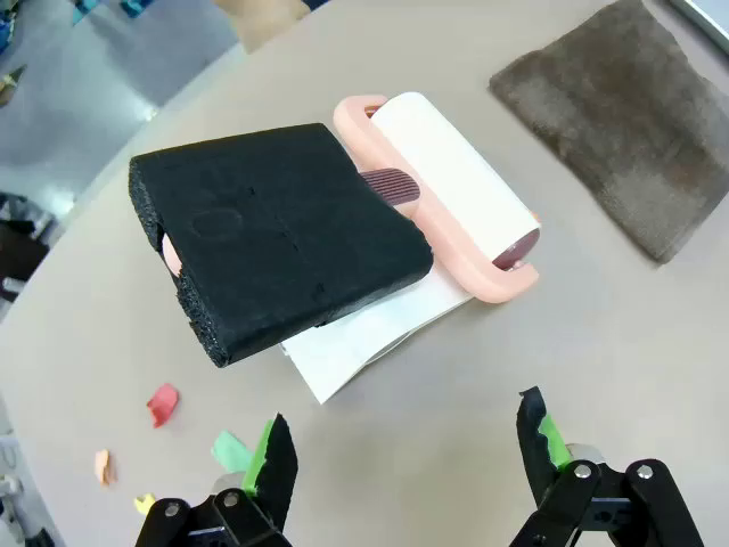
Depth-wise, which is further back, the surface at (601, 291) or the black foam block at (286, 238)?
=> The surface at (601, 291)
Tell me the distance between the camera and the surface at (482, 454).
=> 221mm
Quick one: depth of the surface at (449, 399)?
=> 231mm
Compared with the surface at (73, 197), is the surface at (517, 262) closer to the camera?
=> Yes
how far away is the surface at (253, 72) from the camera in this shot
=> 301mm
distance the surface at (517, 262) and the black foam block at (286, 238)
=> 129mm
